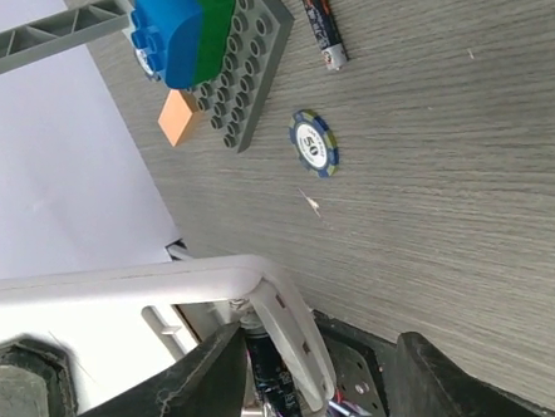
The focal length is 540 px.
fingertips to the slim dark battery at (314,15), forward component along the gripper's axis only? Only counting the approach direction, the slim dark battery at (314,15) is forward of the fingertip plane by 6.2 inches.
